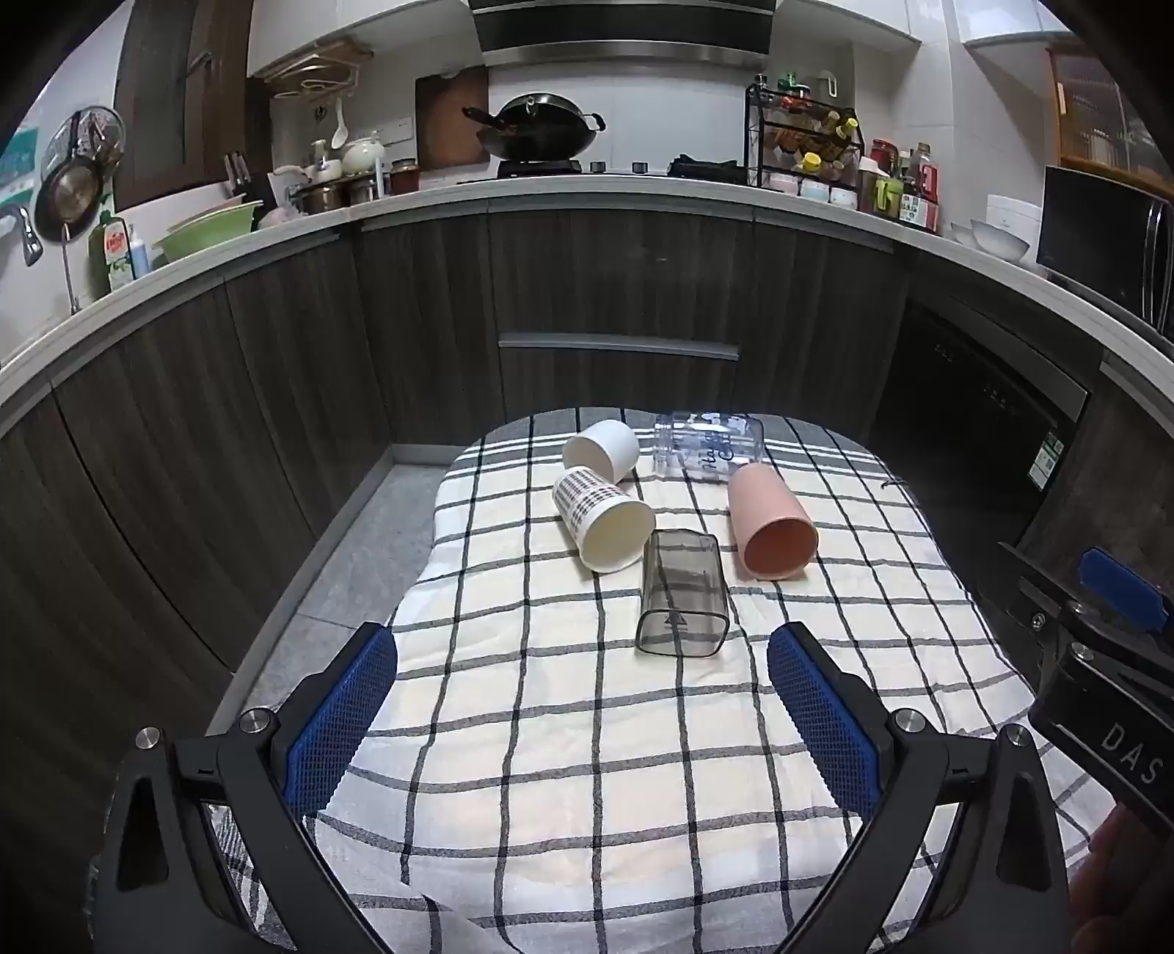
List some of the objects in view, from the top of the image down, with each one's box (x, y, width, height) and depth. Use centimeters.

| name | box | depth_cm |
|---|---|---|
| black wok | [463, 93, 143, 68] | 84.7 |
| white bowl | [341, 135, 45, 40] | 107.2 |
| small white cup | [799, 178, 32, 25] | 93.2 |
| small white cup | [830, 186, 28, 23] | 91.2 |
| clear printed glass cup | [653, 412, 112, 69] | 47.9 |
| small white cup | [562, 419, 78, 65] | 45.8 |
| pink cup | [728, 462, 90, 118] | 40.1 |
| small white cup | [553, 466, 102, 107] | 38.0 |
| transparent gray plastic cup | [635, 529, 94, 129] | 36.8 |

